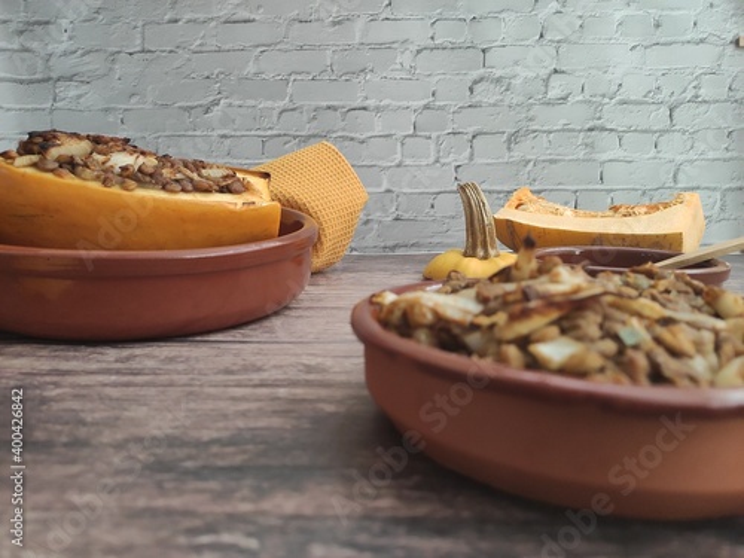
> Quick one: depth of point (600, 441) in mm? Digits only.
481
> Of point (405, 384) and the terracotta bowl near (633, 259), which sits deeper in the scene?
terracotta bowl near (633, 259)
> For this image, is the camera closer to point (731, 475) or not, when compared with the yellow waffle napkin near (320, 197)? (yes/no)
yes
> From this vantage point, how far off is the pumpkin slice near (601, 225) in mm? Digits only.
890
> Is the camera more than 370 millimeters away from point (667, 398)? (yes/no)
yes
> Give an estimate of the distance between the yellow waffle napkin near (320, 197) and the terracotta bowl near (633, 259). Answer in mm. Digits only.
273
